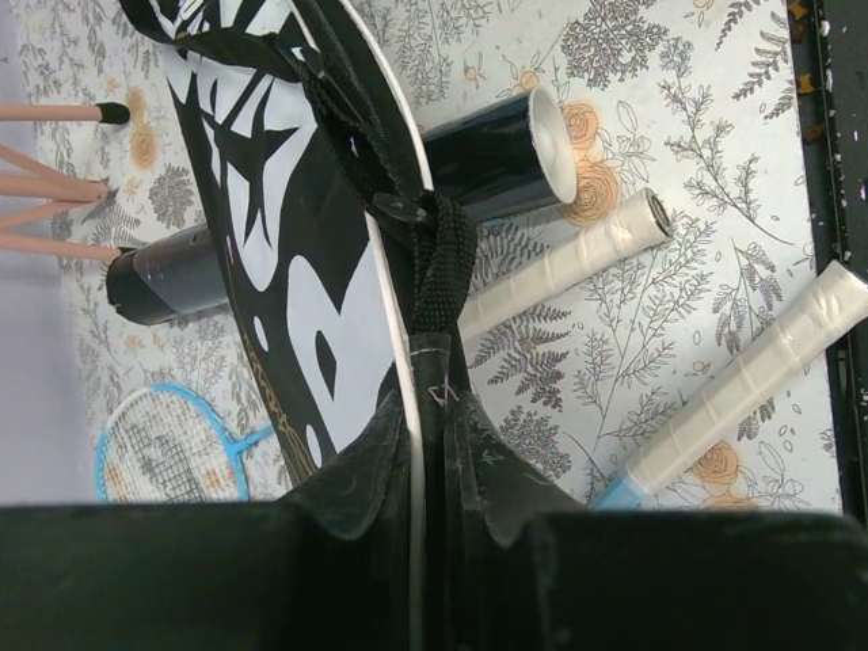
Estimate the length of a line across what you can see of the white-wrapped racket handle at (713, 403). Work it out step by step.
Physical size ≈ 17.7 cm
Endpoints: (601, 496), (861, 281)
Size in pixels = √((861 − 601)² + (496 − 281)²) = 337 px
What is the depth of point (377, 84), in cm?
15.1
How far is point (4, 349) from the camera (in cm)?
60.5
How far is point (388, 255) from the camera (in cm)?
13.4
